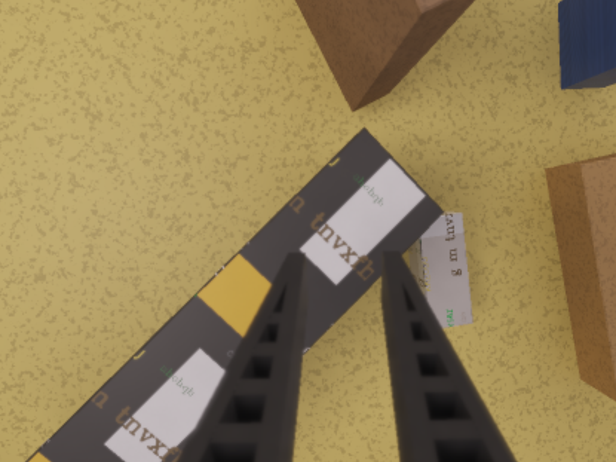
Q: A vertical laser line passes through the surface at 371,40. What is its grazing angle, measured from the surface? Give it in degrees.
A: 0 degrees
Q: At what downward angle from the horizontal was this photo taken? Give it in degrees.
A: 85 degrees
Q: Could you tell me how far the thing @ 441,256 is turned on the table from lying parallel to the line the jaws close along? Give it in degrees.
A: 84 degrees
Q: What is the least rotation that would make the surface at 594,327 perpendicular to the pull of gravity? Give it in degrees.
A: 90 degrees
